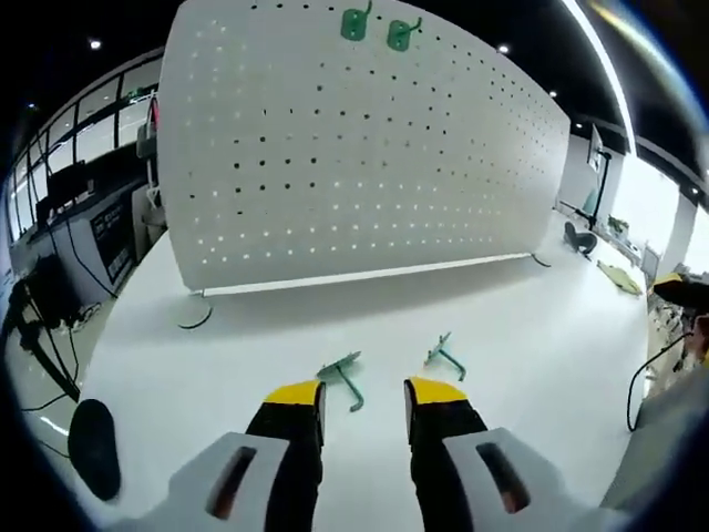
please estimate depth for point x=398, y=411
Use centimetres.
16.3
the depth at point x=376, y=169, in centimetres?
24.0
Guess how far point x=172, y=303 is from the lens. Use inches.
8.8
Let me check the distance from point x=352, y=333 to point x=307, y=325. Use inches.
1.9
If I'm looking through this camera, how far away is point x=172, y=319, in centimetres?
20.4
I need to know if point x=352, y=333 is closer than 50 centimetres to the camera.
yep
